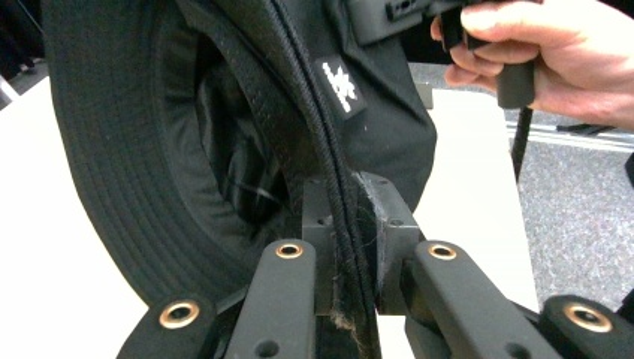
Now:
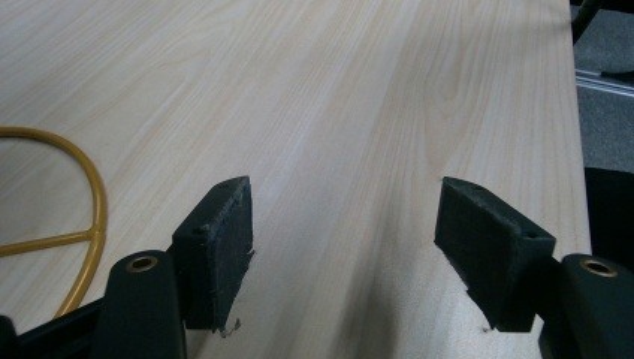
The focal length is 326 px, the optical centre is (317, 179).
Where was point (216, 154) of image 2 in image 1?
out of view
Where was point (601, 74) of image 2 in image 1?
[556, 127]
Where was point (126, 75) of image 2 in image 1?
out of view
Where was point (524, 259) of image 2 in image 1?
on the gripper
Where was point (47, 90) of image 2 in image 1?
out of view
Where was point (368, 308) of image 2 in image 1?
out of view
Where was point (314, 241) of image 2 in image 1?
out of view
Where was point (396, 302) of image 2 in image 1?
out of view
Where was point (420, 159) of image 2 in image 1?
out of view
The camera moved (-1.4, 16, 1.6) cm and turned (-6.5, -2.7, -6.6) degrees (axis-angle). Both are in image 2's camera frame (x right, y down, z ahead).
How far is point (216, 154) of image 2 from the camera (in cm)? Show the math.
Match in image 1: out of view, so can't triangulate
Depth by eye ≈ 17.3 cm
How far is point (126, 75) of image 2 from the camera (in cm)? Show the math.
Match in image 1: out of view, so can't triangulate
Depth by eye ≈ 21.1 cm
